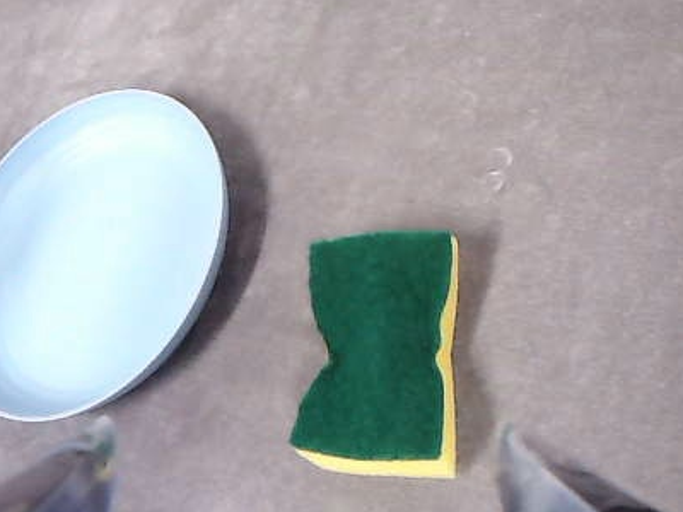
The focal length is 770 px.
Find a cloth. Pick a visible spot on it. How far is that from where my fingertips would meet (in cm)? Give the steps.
Where the fingertips would meet: pixel (308, 445), depth ≈ 13.4 cm
Cloth: pixel (378, 352), depth ≈ 31.7 cm
Forward = object depth − fingertip depth = 31.7 − 13.4 = 18.3 cm
Right of the fingertips ≈ 2.9 cm
Down from the fingertips ≈ -0.3 cm
Straight-line distance = √(forward² + right² + down²) = √(18.3² + 2.9² + (-0.3)²) = 18.5 cm
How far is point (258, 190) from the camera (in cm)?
42.5
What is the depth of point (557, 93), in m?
0.36
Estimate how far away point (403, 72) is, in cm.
40.7
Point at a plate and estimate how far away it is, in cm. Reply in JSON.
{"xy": [84, 253], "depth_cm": 45.9}
